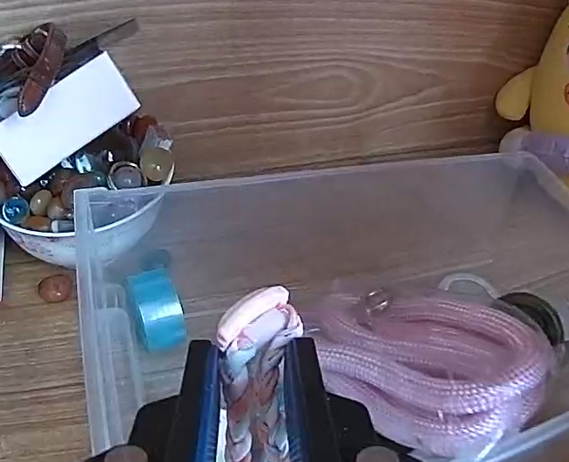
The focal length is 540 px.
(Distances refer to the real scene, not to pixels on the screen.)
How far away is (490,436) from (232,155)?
0.265 metres

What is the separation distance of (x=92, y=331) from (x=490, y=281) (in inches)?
9.55

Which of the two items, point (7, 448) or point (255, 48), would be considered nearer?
point (7, 448)

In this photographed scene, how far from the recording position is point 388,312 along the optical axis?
0.221 m

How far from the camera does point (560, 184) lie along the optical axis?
27.5 cm

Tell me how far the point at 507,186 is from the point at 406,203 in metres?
0.074

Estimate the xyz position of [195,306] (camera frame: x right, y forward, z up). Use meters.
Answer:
(-0.047, 0.279, -0.040)

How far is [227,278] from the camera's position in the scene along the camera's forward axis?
28.4 centimetres

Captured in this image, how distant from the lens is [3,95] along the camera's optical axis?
9.36 inches

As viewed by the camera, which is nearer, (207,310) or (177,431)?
(177,431)

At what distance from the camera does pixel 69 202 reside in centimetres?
25.0

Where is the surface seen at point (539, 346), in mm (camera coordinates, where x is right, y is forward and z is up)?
(97, 184, -44)

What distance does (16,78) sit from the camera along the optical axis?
241 mm

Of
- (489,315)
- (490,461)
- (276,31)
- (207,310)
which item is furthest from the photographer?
(276,31)

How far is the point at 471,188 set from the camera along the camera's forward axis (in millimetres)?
298

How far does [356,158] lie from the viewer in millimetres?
413

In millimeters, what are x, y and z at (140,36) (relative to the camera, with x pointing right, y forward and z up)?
(-85, 298, 116)

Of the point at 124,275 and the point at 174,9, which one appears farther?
the point at 174,9

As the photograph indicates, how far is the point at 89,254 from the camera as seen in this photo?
19.6 centimetres

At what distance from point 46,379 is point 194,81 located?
0.659 feet

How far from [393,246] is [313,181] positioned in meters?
0.079

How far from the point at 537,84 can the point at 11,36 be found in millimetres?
373

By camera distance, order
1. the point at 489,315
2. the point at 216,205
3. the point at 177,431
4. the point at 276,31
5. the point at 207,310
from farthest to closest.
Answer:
the point at 276,31, the point at 207,310, the point at 216,205, the point at 489,315, the point at 177,431
